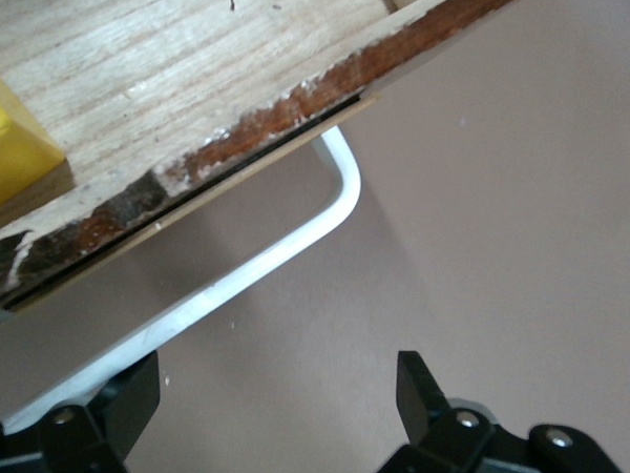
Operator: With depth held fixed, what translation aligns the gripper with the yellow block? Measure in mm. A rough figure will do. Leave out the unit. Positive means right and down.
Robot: [-66, -88]
